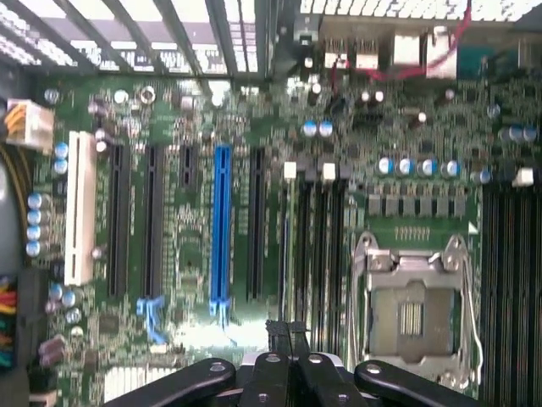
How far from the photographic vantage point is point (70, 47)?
6.68 inches

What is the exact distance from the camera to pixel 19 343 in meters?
0.177

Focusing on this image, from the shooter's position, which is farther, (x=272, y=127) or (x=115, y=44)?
(x=272, y=127)

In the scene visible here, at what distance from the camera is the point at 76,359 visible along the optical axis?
20.1cm

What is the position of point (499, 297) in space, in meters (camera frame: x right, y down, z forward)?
(0.142, 0.056, 0.205)

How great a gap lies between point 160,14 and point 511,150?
215mm

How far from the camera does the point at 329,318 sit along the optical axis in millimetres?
203

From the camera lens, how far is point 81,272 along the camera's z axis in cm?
18.9

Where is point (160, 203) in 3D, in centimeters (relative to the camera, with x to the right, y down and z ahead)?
(-6.7, -0.2, 20.2)

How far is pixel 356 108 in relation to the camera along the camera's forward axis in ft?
0.676

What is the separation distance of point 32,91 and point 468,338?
0.307 m

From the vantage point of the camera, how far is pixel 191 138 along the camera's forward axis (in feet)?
0.670

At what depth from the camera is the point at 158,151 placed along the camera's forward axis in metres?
0.199

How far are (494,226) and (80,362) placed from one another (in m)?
0.268

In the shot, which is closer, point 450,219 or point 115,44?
point 115,44

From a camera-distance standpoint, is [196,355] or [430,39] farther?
[196,355]

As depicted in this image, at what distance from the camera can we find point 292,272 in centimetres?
20.3

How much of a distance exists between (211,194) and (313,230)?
2.60 inches

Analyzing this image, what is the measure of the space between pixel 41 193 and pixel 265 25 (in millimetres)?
164

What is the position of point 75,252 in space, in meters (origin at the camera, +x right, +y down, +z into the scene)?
(-0.111, 0.025, 0.188)

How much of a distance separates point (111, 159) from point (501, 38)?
232mm
